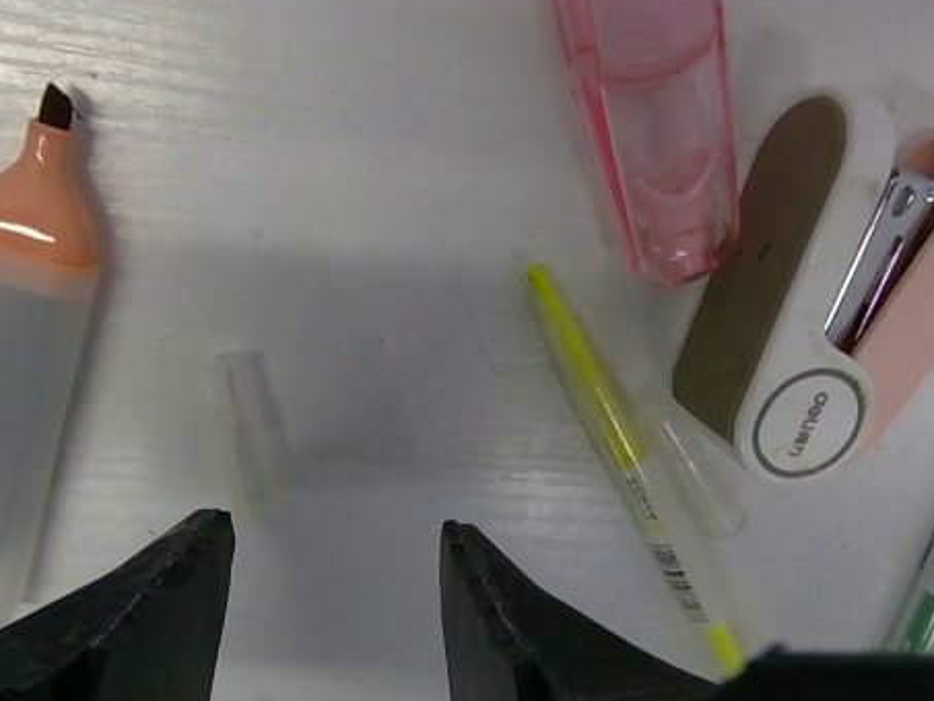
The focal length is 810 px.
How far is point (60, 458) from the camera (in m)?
0.16
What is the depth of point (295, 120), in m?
0.14
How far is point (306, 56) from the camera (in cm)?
13.4
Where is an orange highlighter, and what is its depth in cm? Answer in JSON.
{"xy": [25, 260], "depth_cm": 13.2}
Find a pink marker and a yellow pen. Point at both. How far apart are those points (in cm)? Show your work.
Pink marker: at (640, 9), depth: about 12.7 cm
Yellow pen: at (695, 570), depth: about 18.4 cm
Offset across the image: about 10.3 cm
Depth offset = 18.4 - 12.7 = 5.7 cm
Distance = sqrt(offset across the image^2 + depth offset^2) = sqrt(10.3^2 + 5.7^2) = 11.8 cm
